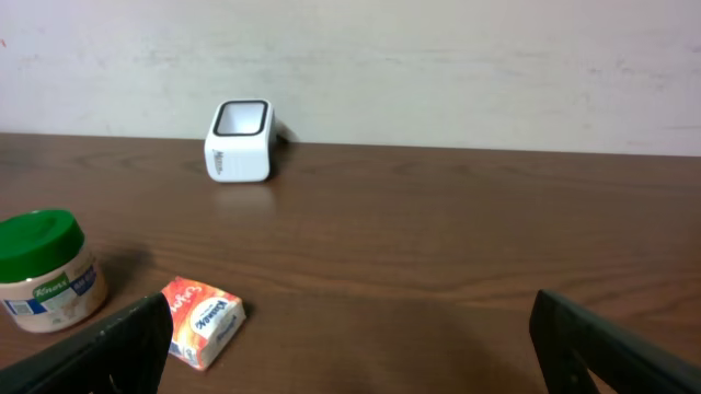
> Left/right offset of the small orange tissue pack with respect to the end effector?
10.8 centimetres left
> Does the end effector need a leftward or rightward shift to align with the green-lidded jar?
left
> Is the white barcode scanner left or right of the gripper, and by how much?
14.8 centimetres left
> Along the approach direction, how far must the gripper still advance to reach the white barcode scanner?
39.1 centimetres
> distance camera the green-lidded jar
27.0 centimetres
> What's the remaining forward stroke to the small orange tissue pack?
13.8 centimetres
